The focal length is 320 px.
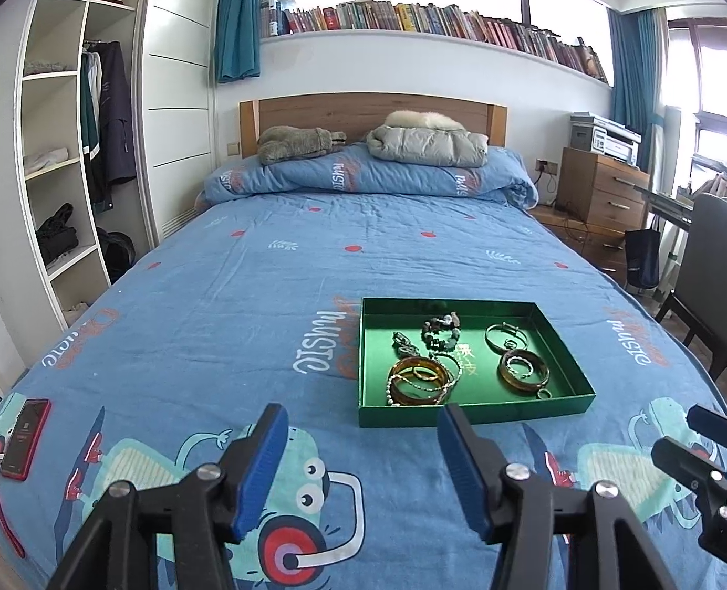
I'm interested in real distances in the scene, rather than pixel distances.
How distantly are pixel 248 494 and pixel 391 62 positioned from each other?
2024 mm

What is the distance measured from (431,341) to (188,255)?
68.9cm

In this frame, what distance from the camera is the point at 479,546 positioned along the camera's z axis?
8.09 inches

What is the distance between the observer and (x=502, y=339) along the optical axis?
45.7 centimetres

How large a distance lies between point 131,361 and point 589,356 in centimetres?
73.9

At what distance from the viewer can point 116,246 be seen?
1.18m

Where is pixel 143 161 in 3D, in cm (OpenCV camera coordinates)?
(-99.4, -63.5, 112.7)

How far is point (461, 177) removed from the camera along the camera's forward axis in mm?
1328

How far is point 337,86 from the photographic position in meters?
1.59

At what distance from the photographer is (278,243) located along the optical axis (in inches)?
31.71

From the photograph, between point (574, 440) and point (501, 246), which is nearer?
point (574, 440)

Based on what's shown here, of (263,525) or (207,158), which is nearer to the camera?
(263,525)

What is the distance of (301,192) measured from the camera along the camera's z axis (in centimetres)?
139.3

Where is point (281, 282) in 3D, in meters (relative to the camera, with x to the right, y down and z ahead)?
(-0.159, -0.025, 0.618)

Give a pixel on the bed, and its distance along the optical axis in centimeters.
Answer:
[262,263], 70.2 centimeters

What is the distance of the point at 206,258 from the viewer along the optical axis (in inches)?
29.58

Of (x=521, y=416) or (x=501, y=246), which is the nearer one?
(x=521, y=416)

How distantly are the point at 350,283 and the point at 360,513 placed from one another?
0.43 meters
